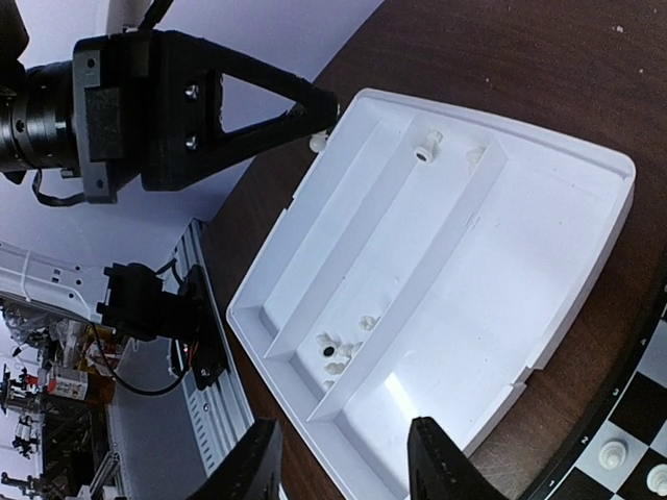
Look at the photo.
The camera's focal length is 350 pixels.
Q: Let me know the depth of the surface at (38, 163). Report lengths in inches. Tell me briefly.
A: Estimated at 5.0 in.
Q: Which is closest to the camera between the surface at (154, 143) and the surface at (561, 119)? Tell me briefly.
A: The surface at (154, 143) is closest.
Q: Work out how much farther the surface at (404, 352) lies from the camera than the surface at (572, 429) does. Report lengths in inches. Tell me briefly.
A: Roughly 3.8 in.
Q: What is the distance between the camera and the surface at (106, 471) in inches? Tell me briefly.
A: Its depth is about 22.6 in.
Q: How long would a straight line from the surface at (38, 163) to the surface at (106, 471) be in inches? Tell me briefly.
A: The distance is about 31.8 in.
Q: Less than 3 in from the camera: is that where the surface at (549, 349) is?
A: no
